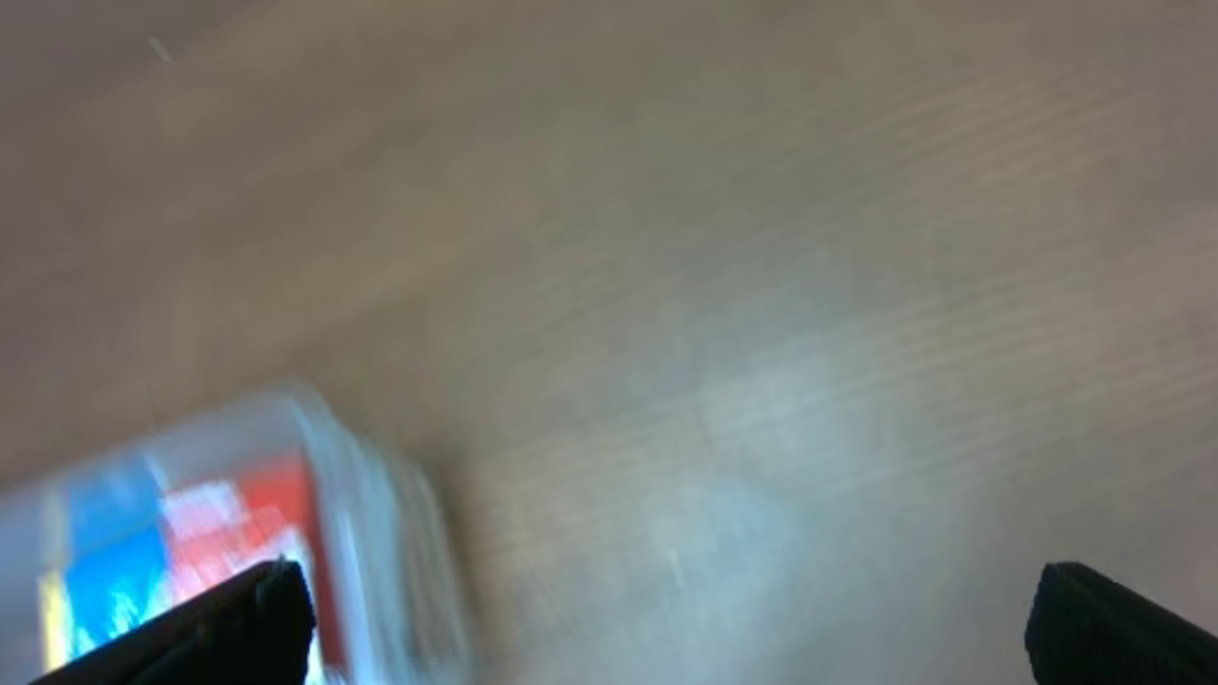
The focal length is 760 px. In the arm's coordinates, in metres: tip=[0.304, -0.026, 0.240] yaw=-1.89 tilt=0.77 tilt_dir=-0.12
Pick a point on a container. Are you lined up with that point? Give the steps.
Container: at (85, 585)
Where the gripper would land if lowered straight down: (770, 588)
Error right in the picture ≈ -0.321 m
Error up in the picture ≈ -0.003 m
Picture right, in the arm's axes = (cos(yaw), sin(yaw)) = (cos(-1.89), sin(-1.89)) = (-0.314, -0.949)
Picture up, in the arm's axes = (-sin(yaw), cos(yaw)) = (0.949, -0.314)
Move = error right × picture right + error up × picture up = -0.321 × (-0.314, -0.949) + (-0.003) × (0.949, -0.314) = (0.098, 0.306) m
Target = tip + move = (0.304, -0.026) + (0.098, 0.306) = (0.402, 0.280) m
Length of the move = √(0.098² + 0.306²) = 0.321 m
Lined up (within 0.02 m)? 0.321 ≥ 0.02, so no
